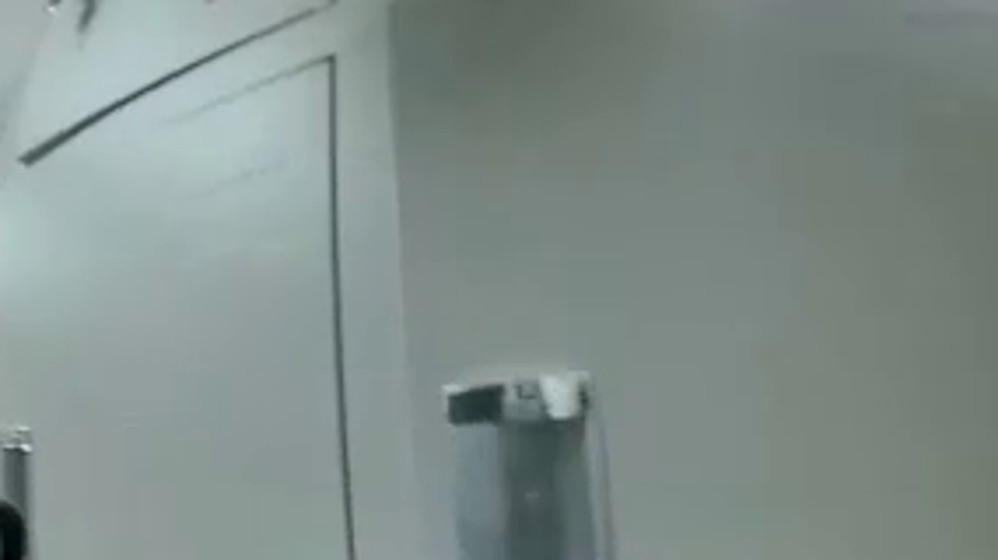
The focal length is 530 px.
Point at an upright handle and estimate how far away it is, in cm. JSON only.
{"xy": [520, 470], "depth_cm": 15.4}
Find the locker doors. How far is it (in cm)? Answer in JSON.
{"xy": [737, 225], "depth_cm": 14.5}
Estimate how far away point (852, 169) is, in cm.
13.5
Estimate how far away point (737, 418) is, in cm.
13.6
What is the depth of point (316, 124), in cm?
20.3
